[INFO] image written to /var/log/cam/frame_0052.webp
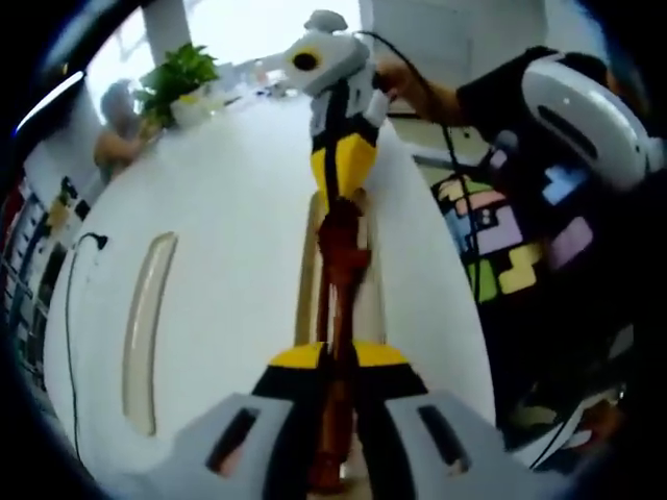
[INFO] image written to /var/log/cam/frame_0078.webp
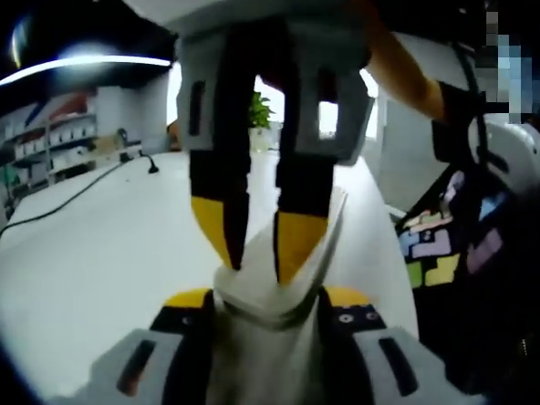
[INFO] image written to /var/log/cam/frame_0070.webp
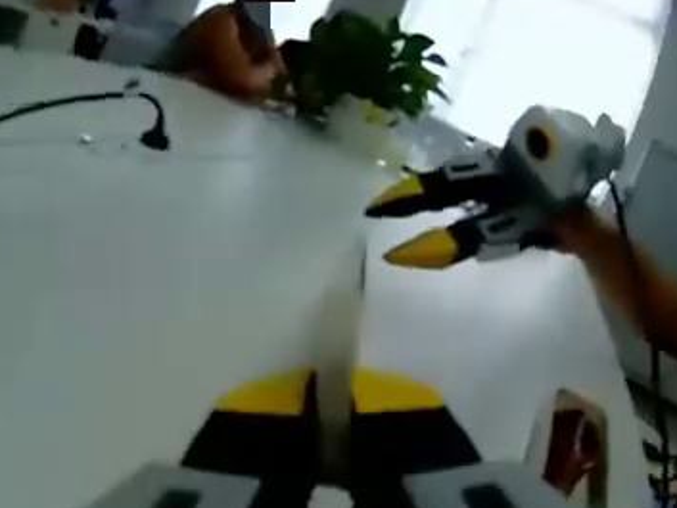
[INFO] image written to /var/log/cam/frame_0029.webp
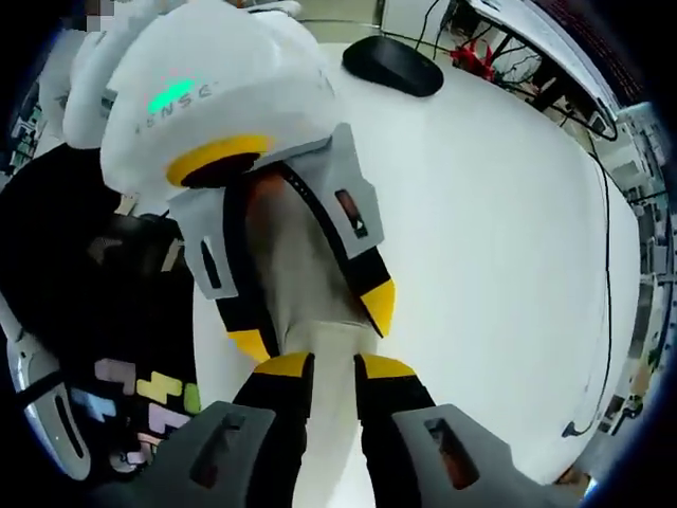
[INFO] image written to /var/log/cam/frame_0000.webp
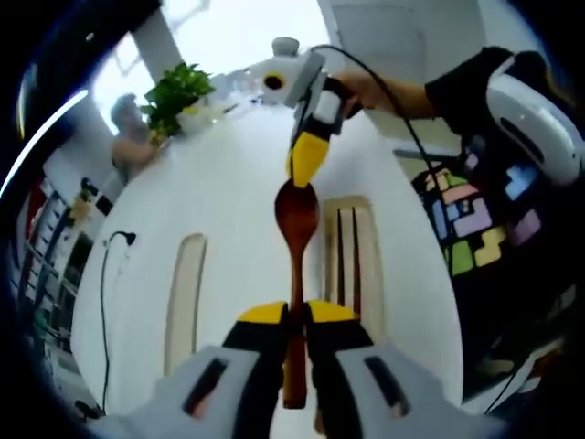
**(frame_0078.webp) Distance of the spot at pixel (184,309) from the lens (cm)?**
7.5 cm

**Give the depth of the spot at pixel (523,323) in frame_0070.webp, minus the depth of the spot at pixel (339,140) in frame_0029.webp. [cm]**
30.8 cm

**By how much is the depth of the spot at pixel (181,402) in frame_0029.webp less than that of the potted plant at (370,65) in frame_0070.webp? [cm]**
74.7 cm

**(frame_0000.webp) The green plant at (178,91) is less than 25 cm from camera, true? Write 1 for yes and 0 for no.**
0

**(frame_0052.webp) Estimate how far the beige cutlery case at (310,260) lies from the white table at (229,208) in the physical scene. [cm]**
13.3 cm

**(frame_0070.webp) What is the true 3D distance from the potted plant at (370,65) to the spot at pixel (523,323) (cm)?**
75.7 cm

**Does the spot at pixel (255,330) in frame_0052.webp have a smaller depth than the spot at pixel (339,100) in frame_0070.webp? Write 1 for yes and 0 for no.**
1

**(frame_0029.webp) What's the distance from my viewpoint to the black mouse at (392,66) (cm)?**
13.8 cm

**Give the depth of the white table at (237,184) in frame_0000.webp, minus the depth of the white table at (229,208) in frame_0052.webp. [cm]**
9.9 cm

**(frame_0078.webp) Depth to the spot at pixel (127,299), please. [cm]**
9.7 cm

